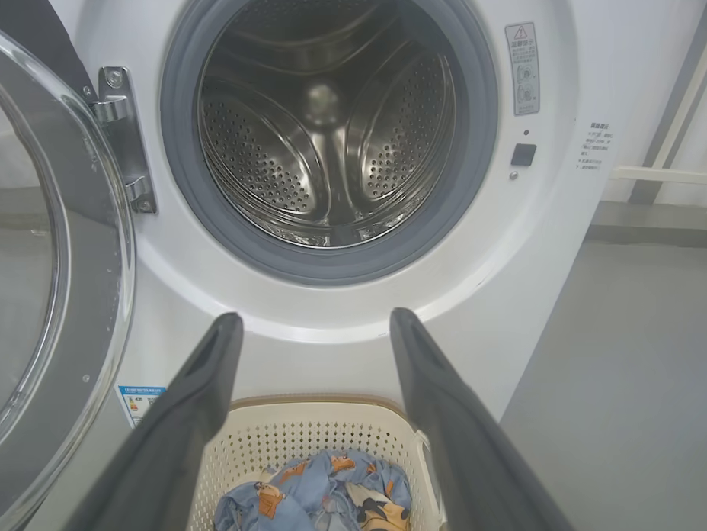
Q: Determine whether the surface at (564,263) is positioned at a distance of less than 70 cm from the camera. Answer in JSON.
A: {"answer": true}
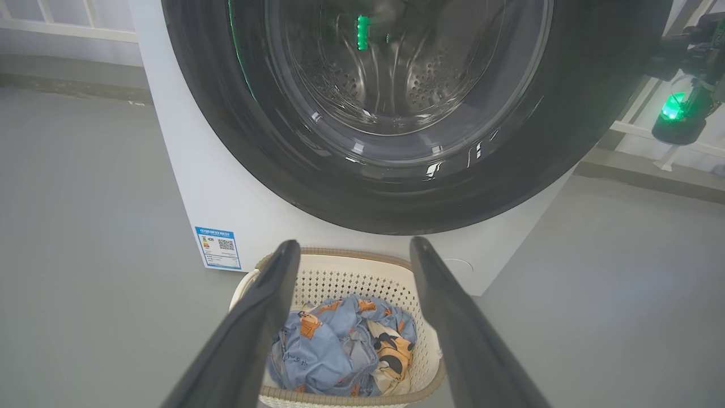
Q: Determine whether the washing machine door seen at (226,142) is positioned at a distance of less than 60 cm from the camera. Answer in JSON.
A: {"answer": true}
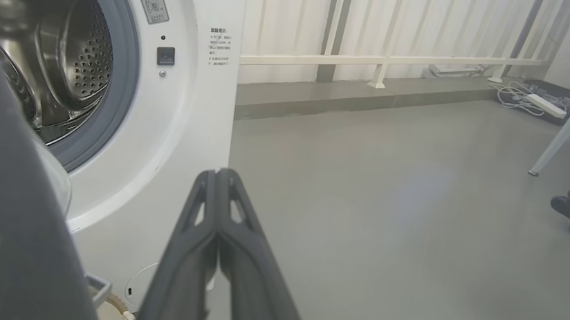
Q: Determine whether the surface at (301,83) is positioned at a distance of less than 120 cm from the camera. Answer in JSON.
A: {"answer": false}
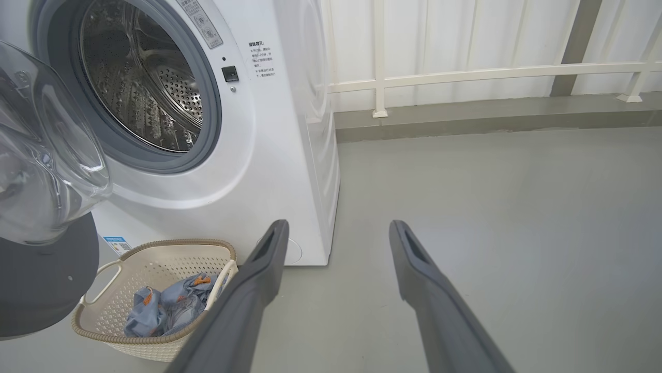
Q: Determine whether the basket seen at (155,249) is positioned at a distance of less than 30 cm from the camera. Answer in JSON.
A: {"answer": false}
